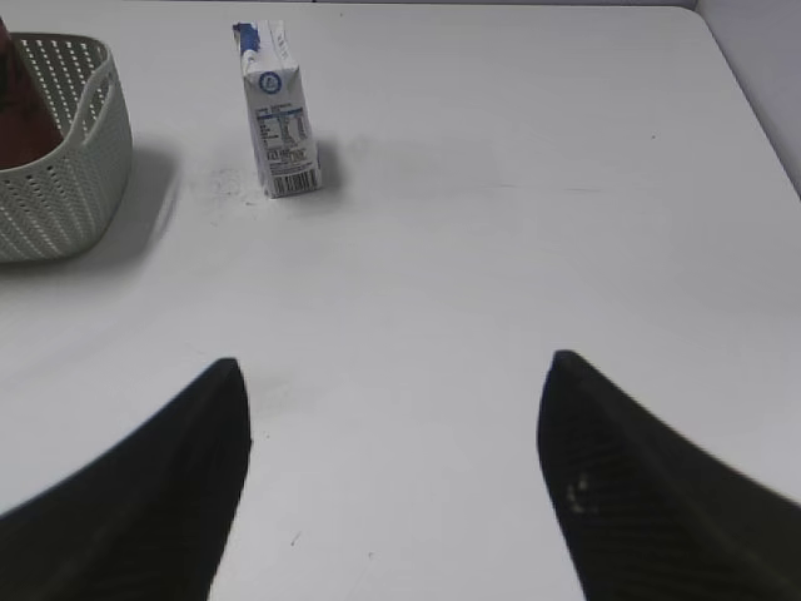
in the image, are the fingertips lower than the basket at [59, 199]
yes
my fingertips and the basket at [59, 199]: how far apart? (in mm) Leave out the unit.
330
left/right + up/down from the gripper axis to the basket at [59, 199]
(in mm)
left 197, then down 38
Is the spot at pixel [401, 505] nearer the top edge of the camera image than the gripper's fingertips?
no
